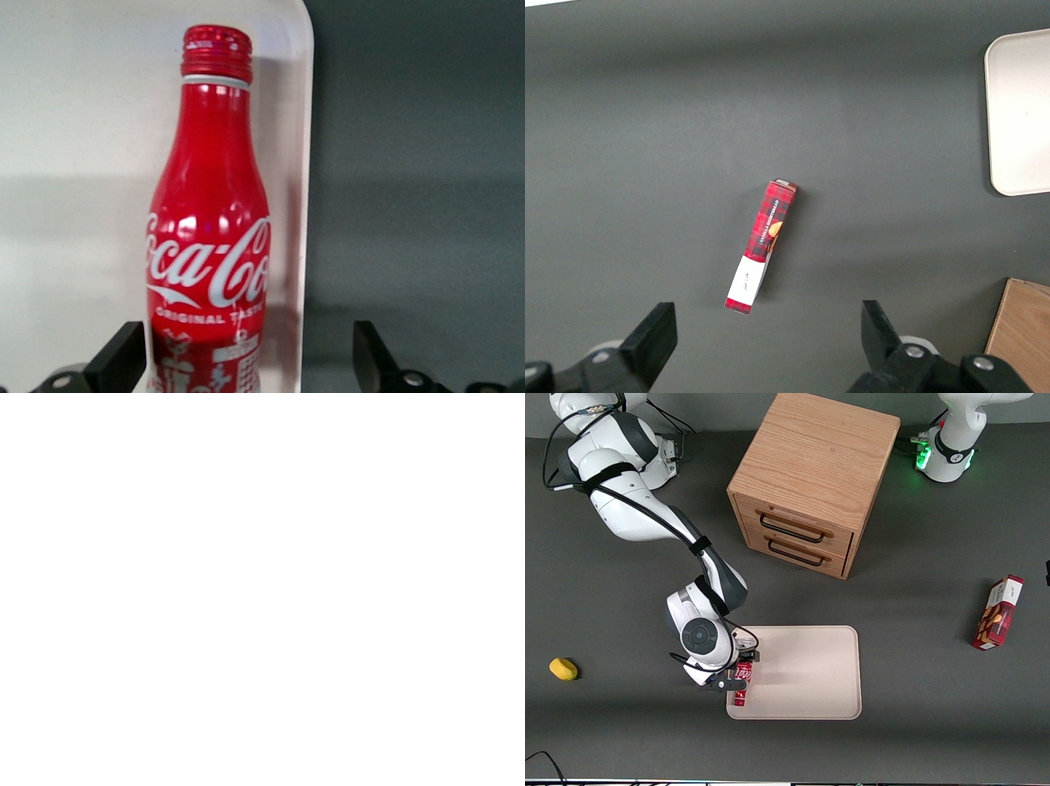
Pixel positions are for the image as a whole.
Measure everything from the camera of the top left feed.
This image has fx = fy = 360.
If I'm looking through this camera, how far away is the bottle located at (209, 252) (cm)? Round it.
Roughly 13 cm.
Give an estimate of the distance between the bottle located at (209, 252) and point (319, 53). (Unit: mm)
Roughly 110 mm.
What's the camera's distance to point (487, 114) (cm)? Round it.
Roughly 17 cm.
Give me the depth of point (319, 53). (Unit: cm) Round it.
Roughly 17 cm.
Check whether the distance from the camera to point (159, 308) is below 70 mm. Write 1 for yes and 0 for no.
0
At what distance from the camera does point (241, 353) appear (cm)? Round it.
Roughly 14 cm.
